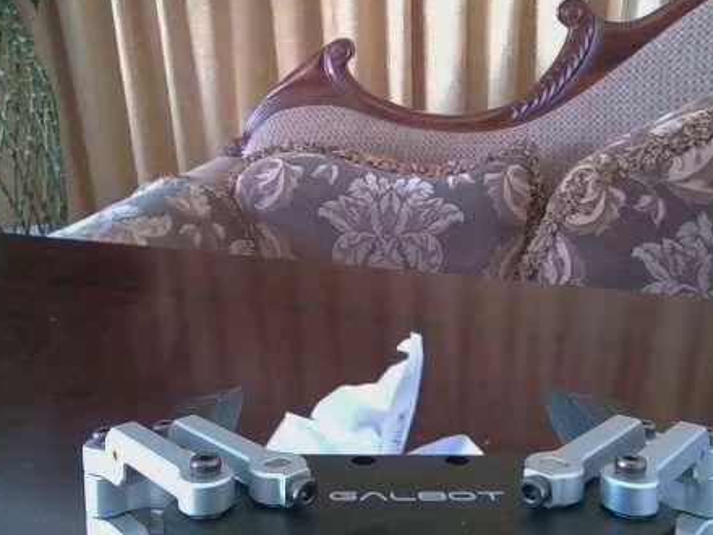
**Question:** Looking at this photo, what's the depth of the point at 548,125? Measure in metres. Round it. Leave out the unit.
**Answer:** 1.47

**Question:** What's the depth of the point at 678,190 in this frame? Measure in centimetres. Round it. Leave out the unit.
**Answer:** 118

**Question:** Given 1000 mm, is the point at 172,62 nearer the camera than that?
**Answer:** no

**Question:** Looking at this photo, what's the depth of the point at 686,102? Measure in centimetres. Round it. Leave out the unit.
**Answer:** 130

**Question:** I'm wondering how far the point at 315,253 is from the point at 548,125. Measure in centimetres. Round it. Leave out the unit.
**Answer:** 62

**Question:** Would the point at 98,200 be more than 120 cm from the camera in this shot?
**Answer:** yes

